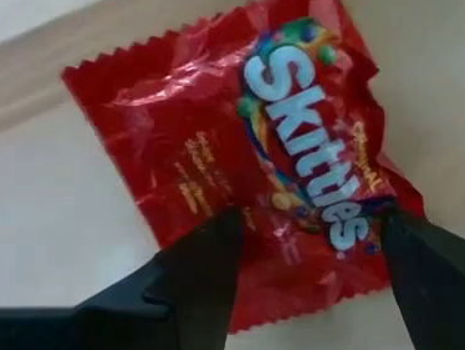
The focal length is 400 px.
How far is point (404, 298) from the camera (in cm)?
9.2
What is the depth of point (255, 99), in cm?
9.3
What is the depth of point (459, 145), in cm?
10.4
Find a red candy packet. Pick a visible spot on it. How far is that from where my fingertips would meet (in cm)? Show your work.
Where the fingertips would meet: at (314, 225), depth ≈ 11.0 cm
Red candy packet: at (236, 113), depth ≈ 9.5 cm
Forward = object depth - fingertip depth = 9.5 - 11.0 = -1.5 cm
Right of the fingertips ≈ -2.0 cm
Down from the fingertips ≈ -2.9 cm
Distance = √(forward² + right² + down²) = √((-1.5)² + (-2.0)² + (-2.9)²) = 3.8 cm
